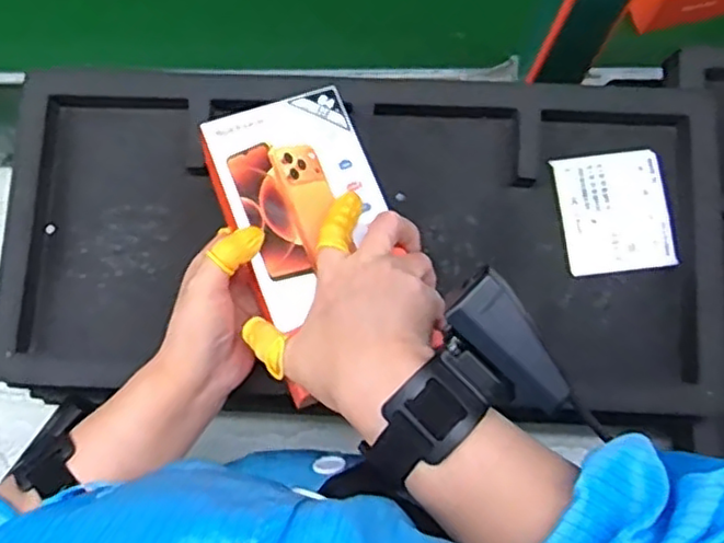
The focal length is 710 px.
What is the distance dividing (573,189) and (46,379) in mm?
384

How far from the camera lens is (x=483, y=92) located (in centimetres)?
50.0

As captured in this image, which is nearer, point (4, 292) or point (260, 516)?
point (260, 516)

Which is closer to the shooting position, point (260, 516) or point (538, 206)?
point (260, 516)

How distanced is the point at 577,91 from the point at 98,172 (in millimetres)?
341

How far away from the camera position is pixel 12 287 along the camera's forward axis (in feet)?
1.545

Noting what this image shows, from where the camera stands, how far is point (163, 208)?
0.497m

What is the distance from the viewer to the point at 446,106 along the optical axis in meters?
0.501

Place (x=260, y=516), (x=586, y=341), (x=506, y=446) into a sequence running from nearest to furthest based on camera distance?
(x=260, y=516)
(x=506, y=446)
(x=586, y=341)

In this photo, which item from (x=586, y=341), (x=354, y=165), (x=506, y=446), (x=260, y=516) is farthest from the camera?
(x=586, y=341)

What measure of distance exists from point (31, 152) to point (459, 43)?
38.7 centimetres

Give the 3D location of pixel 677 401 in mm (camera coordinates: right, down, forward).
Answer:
(202, 83, 471)

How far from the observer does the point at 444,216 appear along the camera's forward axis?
50.4cm

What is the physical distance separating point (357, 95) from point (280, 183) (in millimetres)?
100

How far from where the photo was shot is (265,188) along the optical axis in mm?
433

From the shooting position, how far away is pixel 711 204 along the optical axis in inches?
19.64

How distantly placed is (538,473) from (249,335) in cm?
17.9

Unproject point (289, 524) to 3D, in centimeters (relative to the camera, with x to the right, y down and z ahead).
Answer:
(-2.5, 8.9, 25.2)

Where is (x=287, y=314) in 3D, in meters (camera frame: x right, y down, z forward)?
(-0.044, 0.025, 0.419)

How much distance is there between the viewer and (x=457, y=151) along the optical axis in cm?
51.0

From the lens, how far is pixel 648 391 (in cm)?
47.5

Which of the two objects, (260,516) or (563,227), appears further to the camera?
(563,227)

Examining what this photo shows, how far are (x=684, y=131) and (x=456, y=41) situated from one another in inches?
9.42
